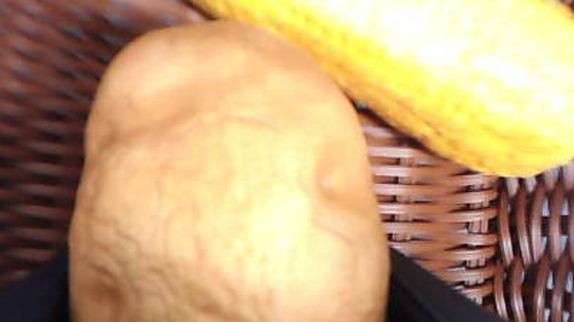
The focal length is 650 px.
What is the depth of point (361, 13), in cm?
15.0
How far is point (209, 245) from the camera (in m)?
0.085
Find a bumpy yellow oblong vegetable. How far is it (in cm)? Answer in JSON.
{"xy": [459, 52], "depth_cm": 14.9}
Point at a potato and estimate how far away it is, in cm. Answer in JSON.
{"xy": [230, 262], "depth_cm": 8.4}
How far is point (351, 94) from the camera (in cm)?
17.2
